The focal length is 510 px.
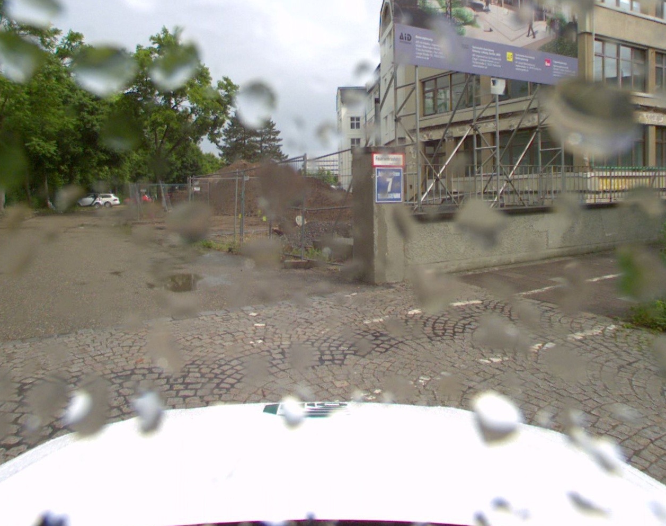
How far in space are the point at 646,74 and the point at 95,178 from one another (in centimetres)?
5334

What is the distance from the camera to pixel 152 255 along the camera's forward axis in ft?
37.6

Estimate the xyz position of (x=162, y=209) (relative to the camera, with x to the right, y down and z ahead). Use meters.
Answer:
(-10.79, -3.33, 31.36)

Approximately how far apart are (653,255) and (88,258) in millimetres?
9924

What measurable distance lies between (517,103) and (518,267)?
22.7 m

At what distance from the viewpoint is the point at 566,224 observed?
10073 millimetres

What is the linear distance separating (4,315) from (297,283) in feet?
12.1

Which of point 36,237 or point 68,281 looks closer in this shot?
point 68,281

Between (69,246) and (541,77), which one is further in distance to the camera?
(69,246)

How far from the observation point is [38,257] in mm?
11017

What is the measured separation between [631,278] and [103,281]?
23.6 ft

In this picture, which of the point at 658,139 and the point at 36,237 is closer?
the point at 36,237

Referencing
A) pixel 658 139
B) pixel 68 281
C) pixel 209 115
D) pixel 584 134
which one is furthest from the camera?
pixel 658 139

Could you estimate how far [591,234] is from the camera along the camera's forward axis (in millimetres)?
10484

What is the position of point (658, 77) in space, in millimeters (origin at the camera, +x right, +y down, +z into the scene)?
(19233, -11002, 30980)

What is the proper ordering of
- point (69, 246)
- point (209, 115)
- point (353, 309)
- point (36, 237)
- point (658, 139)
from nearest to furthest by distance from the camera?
point (353, 309)
point (69, 246)
point (36, 237)
point (209, 115)
point (658, 139)

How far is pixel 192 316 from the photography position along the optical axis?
580cm

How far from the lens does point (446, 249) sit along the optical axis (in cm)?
840

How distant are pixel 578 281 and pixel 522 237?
1.75 metres

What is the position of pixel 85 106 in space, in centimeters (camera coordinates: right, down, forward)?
(-1929, -1196, 3761)

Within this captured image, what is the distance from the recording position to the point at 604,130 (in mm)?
26727

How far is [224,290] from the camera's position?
7.05 meters

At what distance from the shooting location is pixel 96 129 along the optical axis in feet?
124
